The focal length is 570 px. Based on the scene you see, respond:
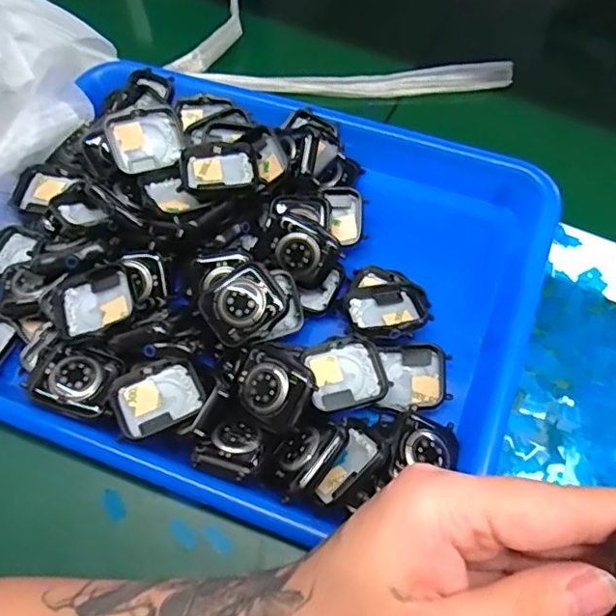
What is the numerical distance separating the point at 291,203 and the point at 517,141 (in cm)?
47.8

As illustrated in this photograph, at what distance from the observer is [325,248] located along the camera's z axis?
32.4 centimetres

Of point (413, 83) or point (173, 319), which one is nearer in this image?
point (173, 319)

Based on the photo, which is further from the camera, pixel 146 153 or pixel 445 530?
pixel 146 153

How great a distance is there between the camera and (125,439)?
0.912 ft

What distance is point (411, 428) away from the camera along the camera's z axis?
278mm

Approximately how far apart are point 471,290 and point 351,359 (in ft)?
0.30

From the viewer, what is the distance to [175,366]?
0.30m

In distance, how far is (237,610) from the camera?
0.19 metres

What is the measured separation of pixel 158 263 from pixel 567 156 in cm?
56.0

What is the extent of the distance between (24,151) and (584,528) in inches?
14.04

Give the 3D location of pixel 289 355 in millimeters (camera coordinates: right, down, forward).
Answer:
(-9, 25, 295)

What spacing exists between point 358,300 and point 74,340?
154mm

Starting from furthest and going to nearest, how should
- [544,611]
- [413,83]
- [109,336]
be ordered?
[413,83]
[109,336]
[544,611]

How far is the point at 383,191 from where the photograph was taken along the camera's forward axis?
1.217 ft

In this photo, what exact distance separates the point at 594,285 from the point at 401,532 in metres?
0.23

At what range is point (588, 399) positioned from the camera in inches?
11.87

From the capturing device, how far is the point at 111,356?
0.31 m

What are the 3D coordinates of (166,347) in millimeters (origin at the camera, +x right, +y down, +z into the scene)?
(-72, 20, 295)

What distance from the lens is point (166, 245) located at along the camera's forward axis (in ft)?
1.08

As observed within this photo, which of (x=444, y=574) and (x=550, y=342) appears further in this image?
(x=550, y=342)

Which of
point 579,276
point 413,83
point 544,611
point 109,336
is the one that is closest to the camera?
point 544,611

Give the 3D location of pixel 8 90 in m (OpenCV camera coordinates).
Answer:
(-0.177, -0.129, 0.348)
